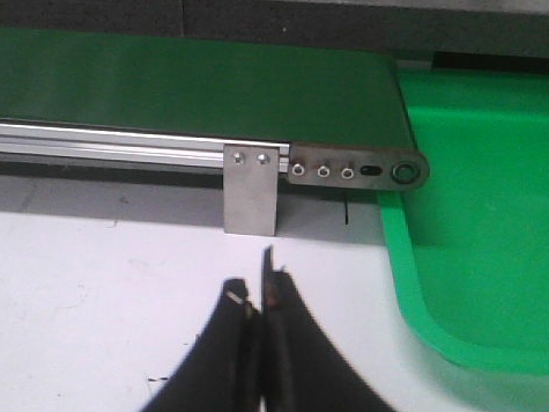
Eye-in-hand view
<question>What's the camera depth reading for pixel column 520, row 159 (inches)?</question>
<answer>Pixel column 520, row 159 sits about 18.2 inches away.</answer>
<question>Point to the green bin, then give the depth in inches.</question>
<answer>column 518, row 235, 15.2 inches</answer>
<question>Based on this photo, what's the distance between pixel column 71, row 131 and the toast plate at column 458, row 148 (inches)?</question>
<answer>I can't tell, because I don't see any toast plate.</answer>
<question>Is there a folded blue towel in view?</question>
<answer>no</answer>
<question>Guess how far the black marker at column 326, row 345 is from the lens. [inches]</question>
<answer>I can't answer that: there isn't a black marker in the photo.</answer>
